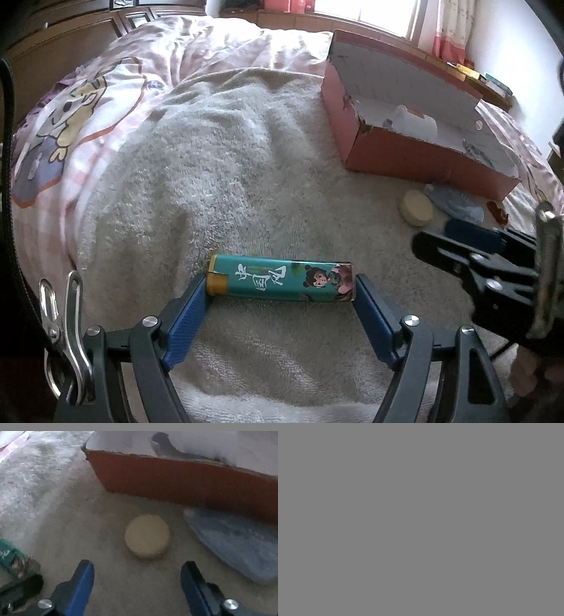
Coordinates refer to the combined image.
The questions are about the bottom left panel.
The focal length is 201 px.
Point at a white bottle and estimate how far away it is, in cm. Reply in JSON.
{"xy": [209, 433], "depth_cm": 14.2}
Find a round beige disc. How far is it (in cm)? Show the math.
Position in the image: (147, 532)
Endpoints: (124, 533), (170, 540)
Size in pixels = sqrt((170 - 124)^2 + (540 - 533)^2) = 47 px
True size ≈ 3.3 cm
Distance = focal length * true size / size in pixels = 201 * 3.3 / 47 = 14.1 cm
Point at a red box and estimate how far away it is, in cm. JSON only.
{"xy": [209, 486], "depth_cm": 12.2}
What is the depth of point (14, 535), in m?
0.177
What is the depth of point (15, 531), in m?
0.179
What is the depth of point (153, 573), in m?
0.132
